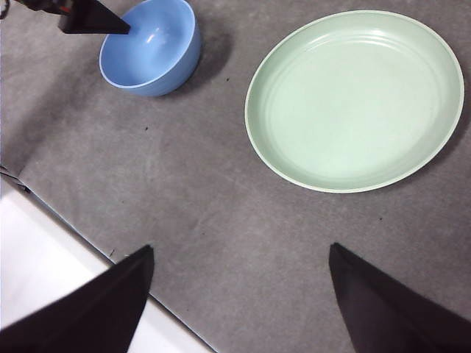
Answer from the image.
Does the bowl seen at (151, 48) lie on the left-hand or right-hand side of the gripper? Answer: left
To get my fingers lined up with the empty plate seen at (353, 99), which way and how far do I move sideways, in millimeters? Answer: 115 mm right
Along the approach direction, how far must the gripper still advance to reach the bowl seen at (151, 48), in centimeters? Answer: 39.7 cm
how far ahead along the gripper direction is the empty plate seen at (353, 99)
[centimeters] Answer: 24.4 cm
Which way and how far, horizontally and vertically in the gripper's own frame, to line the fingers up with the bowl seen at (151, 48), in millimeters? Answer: 127 mm left, then 70 mm up
